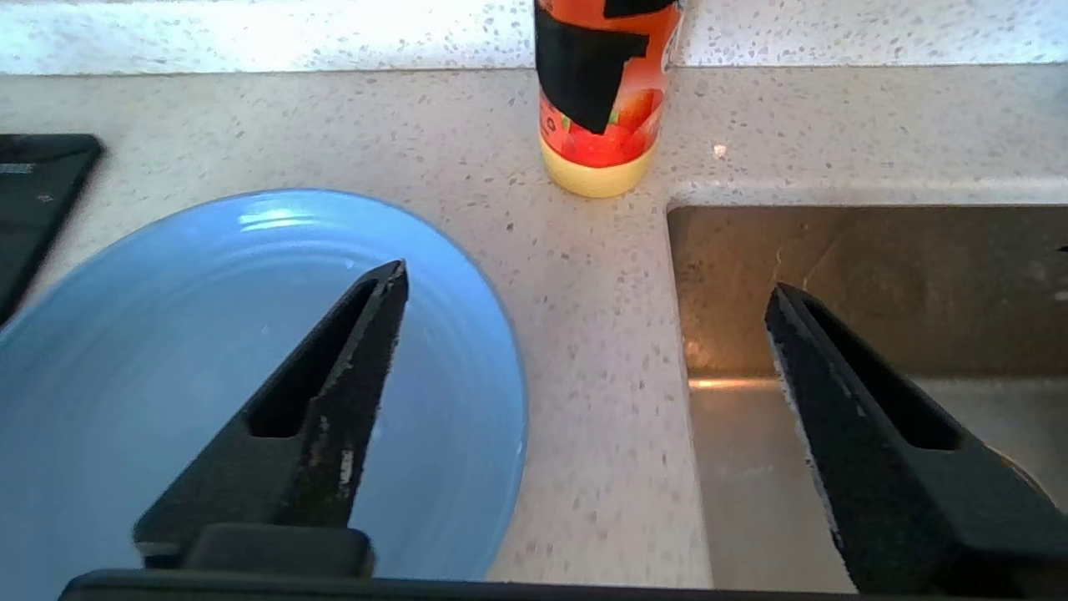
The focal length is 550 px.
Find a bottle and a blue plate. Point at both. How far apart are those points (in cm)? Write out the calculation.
Bottle: at (606, 40), depth ~ 19.3 cm
Blue plate: at (146, 347), depth ~ 21.3 cm
Gap across the image ~ 21.0 cm
Depth gap = 21.3 - 19.3 = 2.0 cm
Straight-line distance = sqrt(gap across the image**2 + depth gap**2) = sqrt(21.0**2 + 2.0**2) = 21.1 cm
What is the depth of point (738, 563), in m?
0.358
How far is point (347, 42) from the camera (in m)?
0.302
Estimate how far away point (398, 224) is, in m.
0.224
